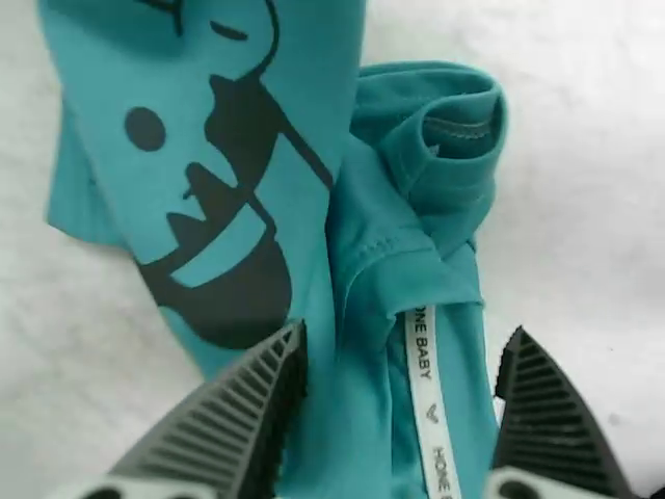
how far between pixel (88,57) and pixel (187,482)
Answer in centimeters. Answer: 14.3cm or so.
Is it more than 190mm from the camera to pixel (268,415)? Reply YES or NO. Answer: NO
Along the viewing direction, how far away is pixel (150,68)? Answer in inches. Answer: Pixel (150,68) sits about 6.1in away.
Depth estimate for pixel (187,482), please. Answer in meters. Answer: Somewhere near 0.077m.
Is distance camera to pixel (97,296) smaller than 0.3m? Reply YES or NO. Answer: YES
